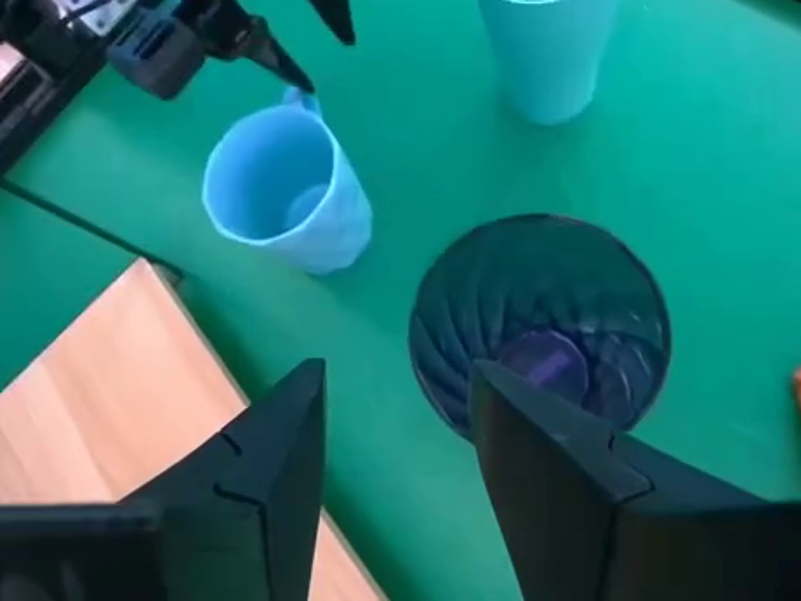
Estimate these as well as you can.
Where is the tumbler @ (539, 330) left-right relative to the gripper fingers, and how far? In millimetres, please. Right: 97 millimetres.
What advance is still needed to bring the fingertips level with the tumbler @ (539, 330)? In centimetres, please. 21.2 centimetres.
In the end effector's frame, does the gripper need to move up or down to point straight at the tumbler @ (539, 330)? Down.
